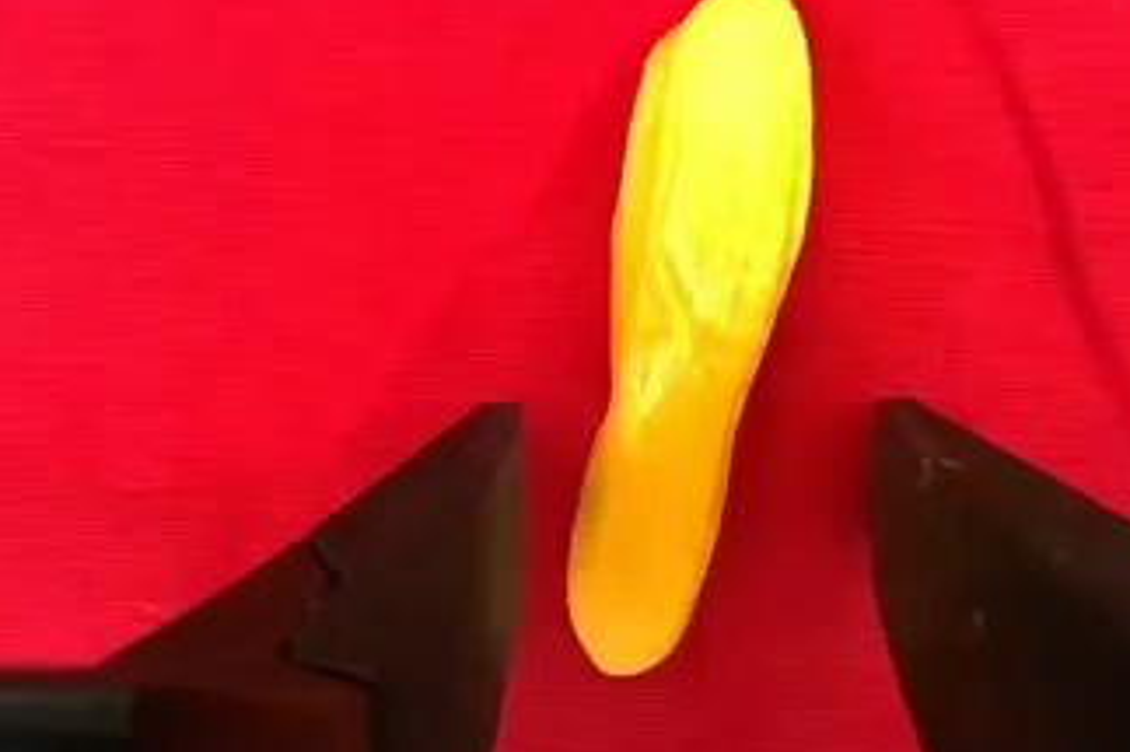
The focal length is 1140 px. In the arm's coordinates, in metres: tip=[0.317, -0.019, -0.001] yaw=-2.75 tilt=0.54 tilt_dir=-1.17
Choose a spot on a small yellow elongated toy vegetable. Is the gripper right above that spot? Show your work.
Small yellow elongated toy vegetable: at (711, 208)
Spot straight below the gripper: (668, 457)
Gap right in the picture ≈ 0.004 m
Gap up in the picture ≈ 0.022 m
Picture right, in the arm's axes = (cos(yaw), sin(yaw)) = (cos(-2.75), sin(-2.75)) = (-0.924, -0.382)
Picture up, in the arm's axes = (-sin(yaw), cos(yaw)) = (0.382, -0.924)
Move = gap right * picture right + gap up * picture up = 0.004 * (-0.924, -0.382) + 0.022 * (0.382, -0.924) = (0.005, -0.022) m
Goal = tip + move = (0.317, -0.019) + (0.005, -0.022) = (0.322, -0.041) m
Distance to move = sqrt(0.005^2 + (-0.022)^2) = 0.023 m
Lined up (within 0.02 m)? 0.023 >= 0.02, so no
